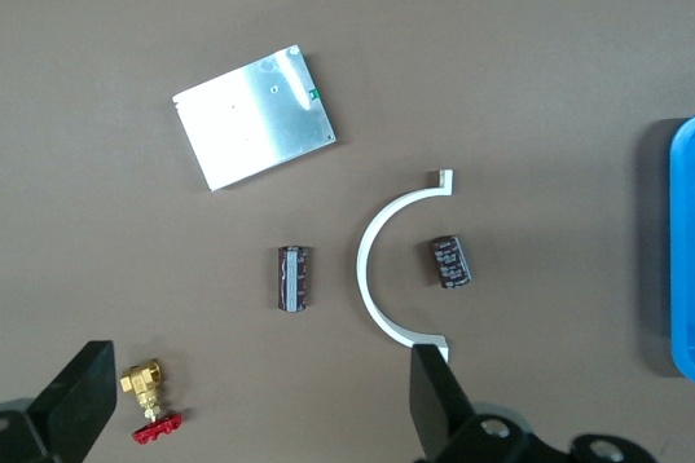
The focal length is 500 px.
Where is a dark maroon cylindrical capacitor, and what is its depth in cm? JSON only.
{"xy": [291, 256], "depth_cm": 49.4}
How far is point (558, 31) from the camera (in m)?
0.50
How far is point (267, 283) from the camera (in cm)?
52.6
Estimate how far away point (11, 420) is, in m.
0.11
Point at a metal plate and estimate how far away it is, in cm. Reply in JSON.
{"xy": [254, 118], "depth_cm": 47.9}
